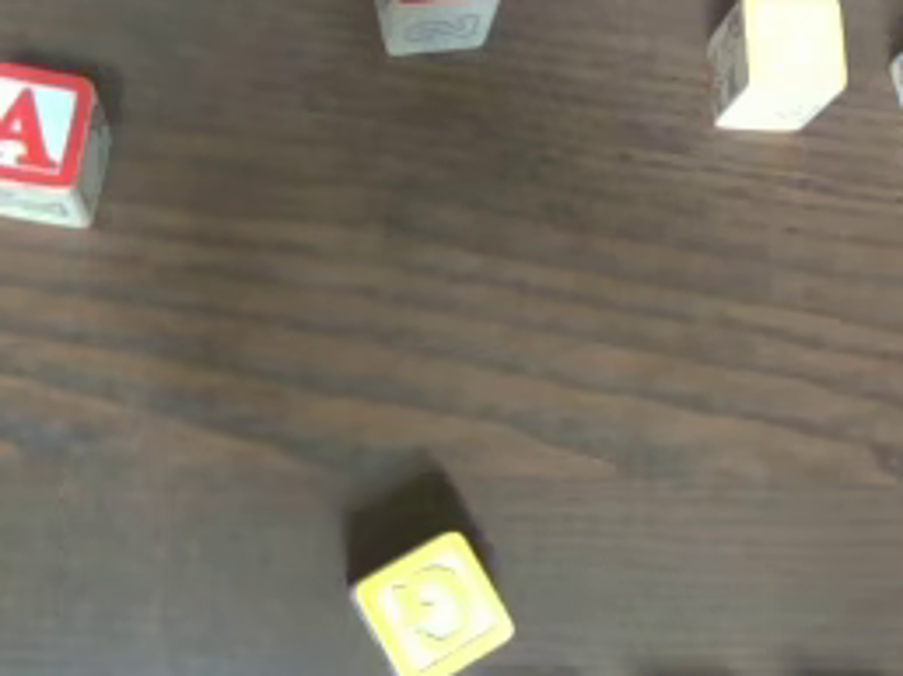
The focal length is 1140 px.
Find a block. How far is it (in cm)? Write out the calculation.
Position in the image: (33, 138)
Edges: (16, 219), (46, 71)
Span in pixels = sqrt((46 - 16)^2 + (219 - 71)^2) = 151 px
Real span: about 3.8 cm
Distance from the camera = focal length * real span / span in pixels = 1140 * 3.8 / 151 = 28.7 cm
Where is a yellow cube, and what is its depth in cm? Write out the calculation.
Position in the image: (428, 604)
Edges: (378, 644), (488, 582)
Span in pixels = sqrt((488 - 378)^2 + (644 - 582)^2) = 126 px
Real span: about 3.1 cm
Distance from the camera = focal length * real span / span in pixels = 1140 * 3.1 / 126 = 28.0 cm
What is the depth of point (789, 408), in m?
0.338
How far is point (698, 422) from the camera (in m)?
0.332
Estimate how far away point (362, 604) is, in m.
0.278
